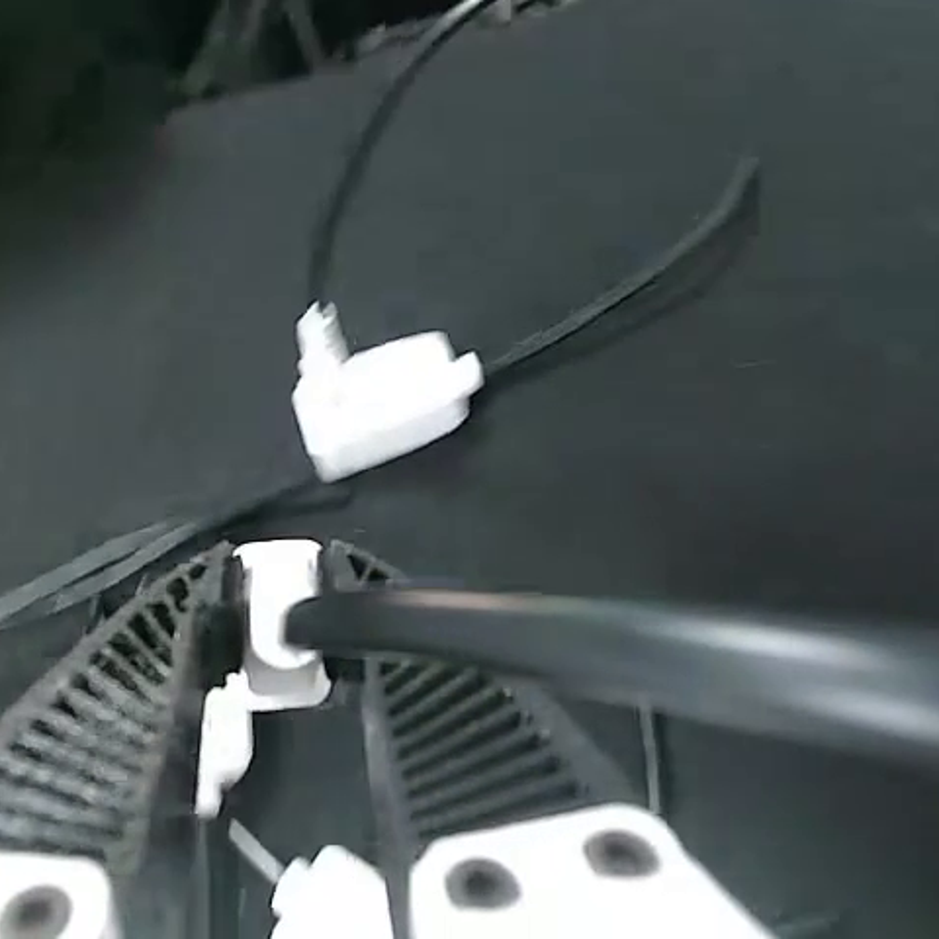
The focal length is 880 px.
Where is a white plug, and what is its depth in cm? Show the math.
Location: (374, 405)
Endpoints: (294, 391), (468, 401)
Apparent span = √((468 − 294)² + (401 − 391)²) = 174 px
Physical span ≈ 5.6 cm
Distance = focal length × physical span ÷ apparent span = 880 × 5.6 ÷ 174 = 28.3 cm
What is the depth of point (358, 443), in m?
0.278
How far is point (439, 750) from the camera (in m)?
0.092
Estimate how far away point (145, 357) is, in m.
0.348
